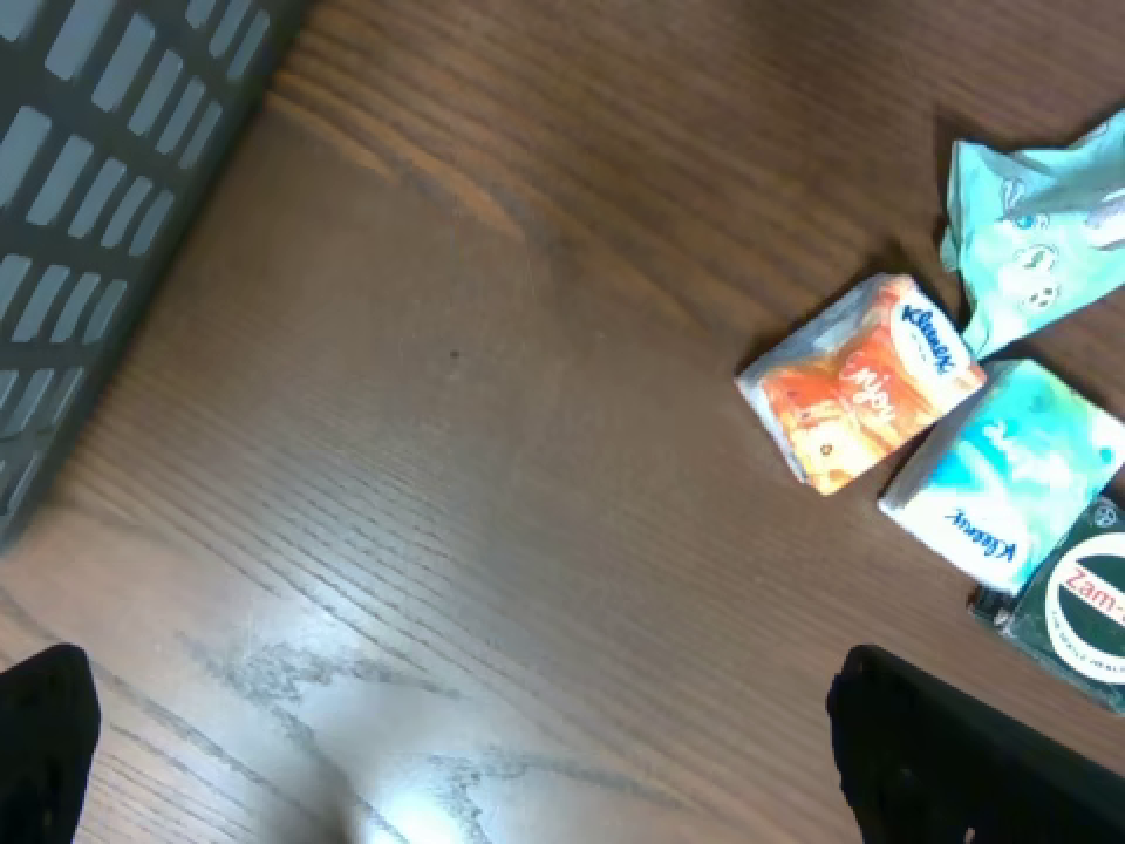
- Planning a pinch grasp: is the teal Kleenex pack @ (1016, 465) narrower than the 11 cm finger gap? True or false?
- true
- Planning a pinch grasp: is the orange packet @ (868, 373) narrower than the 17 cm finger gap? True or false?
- true
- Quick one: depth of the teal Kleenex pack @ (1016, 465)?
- around 27.2 cm
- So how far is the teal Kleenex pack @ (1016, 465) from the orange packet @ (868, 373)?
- around 6.4 cm
